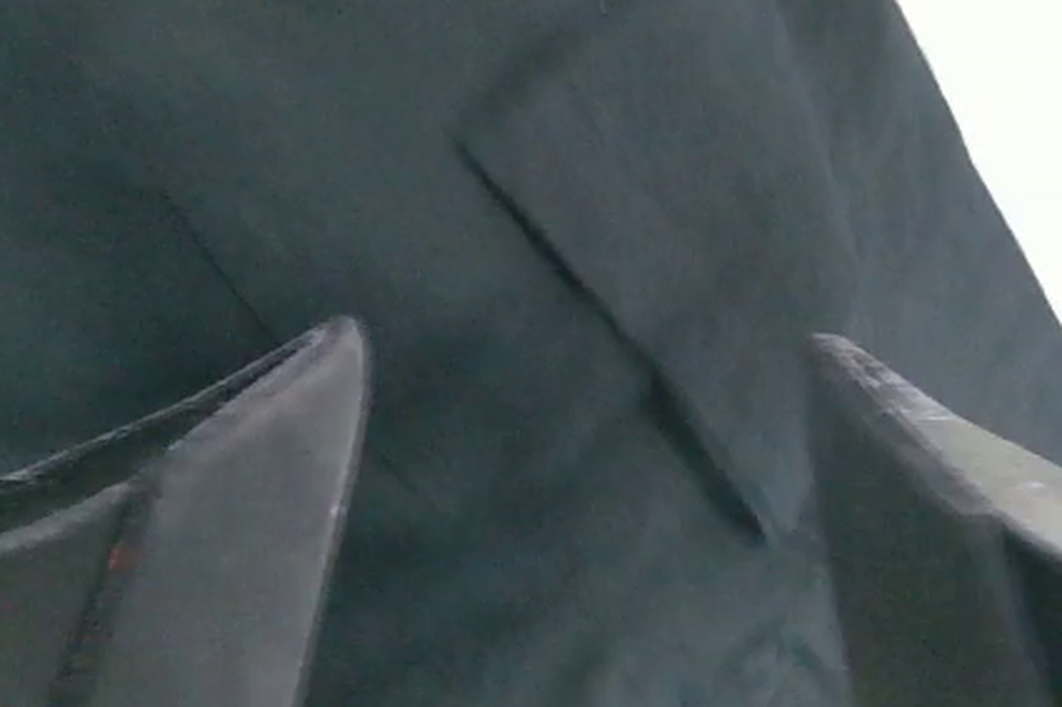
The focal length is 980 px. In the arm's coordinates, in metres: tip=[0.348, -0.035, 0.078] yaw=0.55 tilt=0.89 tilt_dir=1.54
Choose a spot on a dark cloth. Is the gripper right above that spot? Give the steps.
Dark cloth: at (326, 81)
Spot straight below the gripper: (411, 273)
Offset right in the image ≈ -0.017 m
Offset up in the image ≈ 0.040 m
Image right, in the arm's axes = (cos(yaw), sin(yaw)) = (cos(0.55), sin(0.55)) = (0.853, 0.523)
Image up, in the arm's axes = (-sin(yaw), cos(yaw)) = (-0.523, 0.853)
Move = offset right × image right + offset up × image up = -0.017 × (0.853, 0.523) + 0.040 × (-0.523, 0.853) = (-0.035, 0.025) m
Goal = tip + move = (0.348, -0.035) + (-0.035, 0.025) = (0.313, -0.010) m
Length of the move = √((-0.035)² + 0.025²) = 0.043 m
Lined up (within 0.02 m)? 0.043 ≥ 0.02, so no
